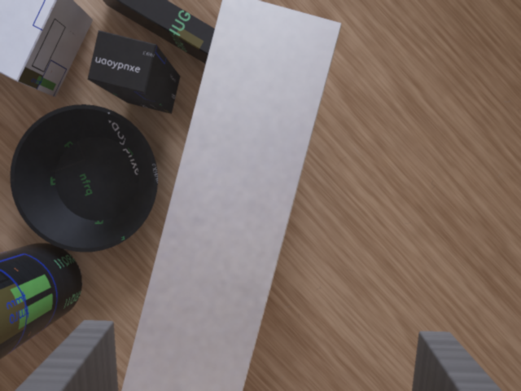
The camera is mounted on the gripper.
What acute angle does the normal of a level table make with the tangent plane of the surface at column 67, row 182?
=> 90°
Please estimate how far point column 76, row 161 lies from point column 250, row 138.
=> 0.21 m
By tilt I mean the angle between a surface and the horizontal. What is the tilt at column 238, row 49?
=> 0°
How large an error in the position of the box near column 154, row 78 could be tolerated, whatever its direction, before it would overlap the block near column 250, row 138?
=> 0.05 m
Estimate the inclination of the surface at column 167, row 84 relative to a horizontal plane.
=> 90°
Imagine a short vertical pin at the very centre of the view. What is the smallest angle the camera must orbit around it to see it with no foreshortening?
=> 88°
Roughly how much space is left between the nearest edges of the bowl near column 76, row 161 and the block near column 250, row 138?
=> 0.04 m
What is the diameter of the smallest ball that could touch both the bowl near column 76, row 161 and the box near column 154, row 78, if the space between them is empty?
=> 0.01 m
